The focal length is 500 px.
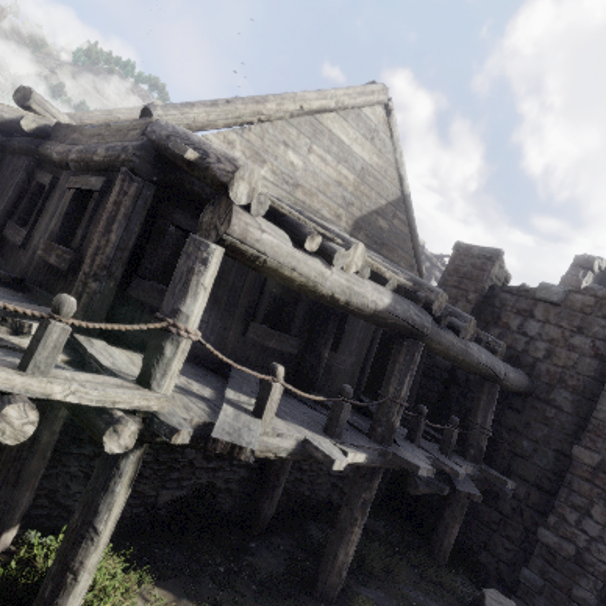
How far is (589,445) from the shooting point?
11912 millimetres

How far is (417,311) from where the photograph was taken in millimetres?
8249

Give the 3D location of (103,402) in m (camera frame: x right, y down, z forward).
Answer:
(-1.78, 0.87, 4.27)

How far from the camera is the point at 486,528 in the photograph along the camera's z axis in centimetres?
1289

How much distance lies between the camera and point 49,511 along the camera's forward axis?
6.68 meters

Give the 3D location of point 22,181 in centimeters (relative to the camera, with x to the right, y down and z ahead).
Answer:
(-572, -248, 953)

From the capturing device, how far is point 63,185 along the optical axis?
8.18m

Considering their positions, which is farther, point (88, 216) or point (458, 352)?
point (458, 352)

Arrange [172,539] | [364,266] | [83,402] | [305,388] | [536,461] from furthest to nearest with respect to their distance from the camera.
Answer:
[536,461] > [305,388] > [172,539] > [364,266] > [83,402]

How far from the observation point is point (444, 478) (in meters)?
10.4

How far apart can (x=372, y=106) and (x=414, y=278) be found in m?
3.66

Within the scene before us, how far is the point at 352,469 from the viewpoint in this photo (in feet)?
40.1

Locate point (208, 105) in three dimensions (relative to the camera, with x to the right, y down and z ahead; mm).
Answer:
(-1464, -3018, 7428)

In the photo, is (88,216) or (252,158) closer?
(88,216)

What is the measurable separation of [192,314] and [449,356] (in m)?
6.17

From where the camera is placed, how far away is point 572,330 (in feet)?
43.1

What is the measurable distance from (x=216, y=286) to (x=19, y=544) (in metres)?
4.55

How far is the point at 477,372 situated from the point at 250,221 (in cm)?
720

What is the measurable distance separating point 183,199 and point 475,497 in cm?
775

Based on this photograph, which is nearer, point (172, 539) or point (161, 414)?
point (161, 414)

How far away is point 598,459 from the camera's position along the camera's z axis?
11.7 metres

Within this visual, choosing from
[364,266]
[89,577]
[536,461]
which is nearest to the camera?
[89,577]

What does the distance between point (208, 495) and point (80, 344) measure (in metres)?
4.31
